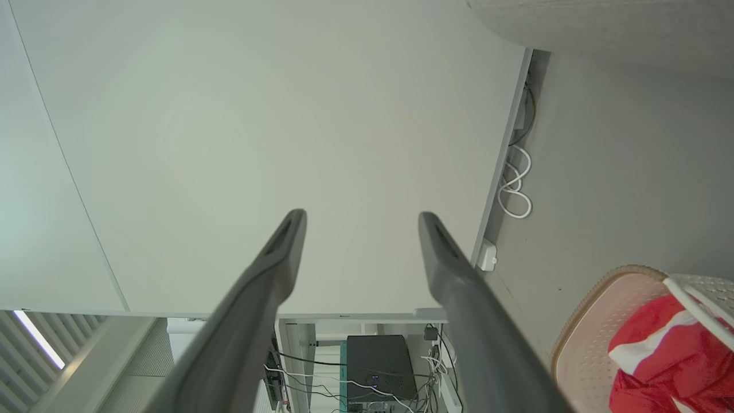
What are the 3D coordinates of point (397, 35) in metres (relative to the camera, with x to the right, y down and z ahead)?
(0.073, -0.376, 0.616)

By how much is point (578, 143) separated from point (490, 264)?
479 mm

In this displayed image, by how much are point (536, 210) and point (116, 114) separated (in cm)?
106.9

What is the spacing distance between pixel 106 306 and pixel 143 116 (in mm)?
721

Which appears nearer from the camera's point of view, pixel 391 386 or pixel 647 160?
pixel 647 160

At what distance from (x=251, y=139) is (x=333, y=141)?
204 mm

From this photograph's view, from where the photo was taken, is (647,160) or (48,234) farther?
(48,234)

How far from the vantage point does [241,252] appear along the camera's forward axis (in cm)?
86.4

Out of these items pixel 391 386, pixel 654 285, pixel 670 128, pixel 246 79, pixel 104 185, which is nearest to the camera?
pixel 654 285

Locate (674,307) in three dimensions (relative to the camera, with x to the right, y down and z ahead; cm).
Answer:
(39.7, 13.0, 33.4)

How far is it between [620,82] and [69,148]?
1232 millimetres

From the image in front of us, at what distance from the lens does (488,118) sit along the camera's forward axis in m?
0.714

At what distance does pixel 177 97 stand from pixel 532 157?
35.34 inches

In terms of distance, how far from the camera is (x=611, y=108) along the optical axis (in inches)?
20.15

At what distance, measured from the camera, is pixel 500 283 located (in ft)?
2.923

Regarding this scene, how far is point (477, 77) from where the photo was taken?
0.666 metres

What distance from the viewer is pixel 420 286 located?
3.188ft

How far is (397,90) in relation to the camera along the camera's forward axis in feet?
2.202

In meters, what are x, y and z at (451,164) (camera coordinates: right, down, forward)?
(0.237, -0.112, 0.767)

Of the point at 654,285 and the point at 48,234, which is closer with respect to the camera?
the point at 654,285

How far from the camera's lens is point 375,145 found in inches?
28.78

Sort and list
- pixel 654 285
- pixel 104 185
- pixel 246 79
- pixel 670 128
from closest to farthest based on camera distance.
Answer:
pixel 654 285, pixel 670 128, pixel 246 79, pixel 104 185

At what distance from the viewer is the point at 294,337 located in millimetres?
1313
